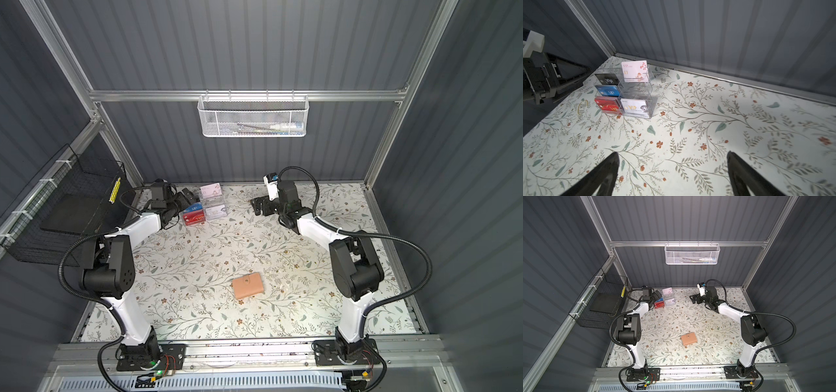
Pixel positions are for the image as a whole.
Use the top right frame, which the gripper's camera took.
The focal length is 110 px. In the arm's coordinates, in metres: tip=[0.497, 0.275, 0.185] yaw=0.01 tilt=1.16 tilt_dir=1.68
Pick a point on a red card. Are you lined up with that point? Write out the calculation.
Red card: pixel (608, 105)
Going straight down, the gripper lands at: (692, 177)
Offset right in the image ≈ -0.239 m
Offset up in the image ≈ 0.178 m
Image right, in the arm's axes = (cos(yaw), sin(yaw)) = (cos(0.01), sin(0.01)) = (1.000, 0.010)
Image up, in the arm's axes = (-sin(yaw), cos(yaw)) = (-0.010, 1.000)
Move = offset right · image right + offset up · image up = -0.239 · (1.000, 0.010) + 0.178 · (-0.010, 1.000) = (-0.241, 0.176) m
Target = tip + move = (0.497, 0.275) + (-0.241, 0.176) = (0.256, 0.451) m
Length of the move = √((-0.241)² + 0.176²) = 0.298 m
Lined up (within 0.02 m)? 0.298 ≥ 0.02, so no
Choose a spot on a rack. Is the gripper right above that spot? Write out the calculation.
Rack: pixel (648, 88)
Going straight down, the gripper lands at: (692, 177)
Offset right in the image ≈ -0.129 m
Offset up in the image ≈ 0.251 m
Image right, in the arm's axes = (cos(yaw), sin(yaw)) = (cos(0.01), sin(0.01)) = (1.000, 0.010)
Image up, in the arm's axes = (-sin(yaw), cos(yaw)) = (-0.010, 1.000)
Move = offset right · image right + offset up · image up = -0.129 · (1.000, 0.010) + 0.251 · (-0.010, 1.000) = (-0.132, 0.250) m
Target = tip + move = (0.497, 0.275) + (-0.132, 0.250) = (0.365, 0.525) m
Length of the move = √((-0.132)² + 0.250²) = 0.283 m
Lined up (within 0.02 m)? 0.283 ≥ 0.02, so no
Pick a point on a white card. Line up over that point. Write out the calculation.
White card: pixel (635, 107)
Going straight down, the gripper lands at: (692, 177)
Offset right in the image ≈ -0.142 m
Offset up in the image ≈ 0.158 m
Image right, in the arm's axes = (cos(yaw), sin(yaw)) = (cos(0.01), sin(0.01)) = (1.000, 0.010)
Image up, in the arm's axes = (-sin(yaw), cos(yaw)) = (-0.010, 1.000)
Move = offset right · image right + offset up · image up = -0.142 · (1.000, 0.010) + 0.158 · (-0.010, 1.000) = (-0.144, 0.157) m
Target = tip + move = (0.497, 0.275) + (-0.144, 0.157) = (0.353, 0.432) m
Length of the move = √((-0.144)² + 0.157²) = 0.213 m
Lined up before moving (within 0.02 m)? 0.213 ≥ 0.02, so no
